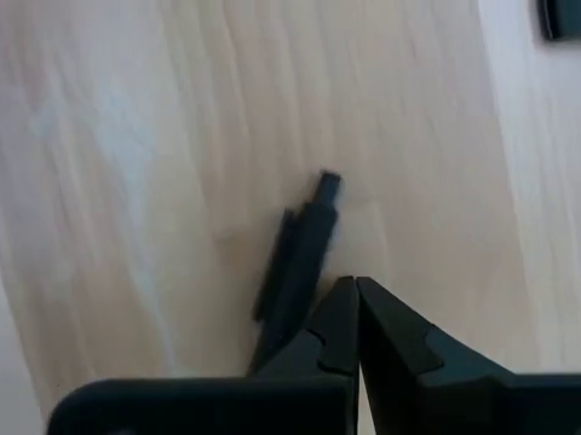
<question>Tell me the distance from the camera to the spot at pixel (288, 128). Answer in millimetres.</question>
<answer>94 millimetres</answer>
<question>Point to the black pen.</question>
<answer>(292, 261)</answer>
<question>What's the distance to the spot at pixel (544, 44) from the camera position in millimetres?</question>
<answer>112 millimetres</answer>
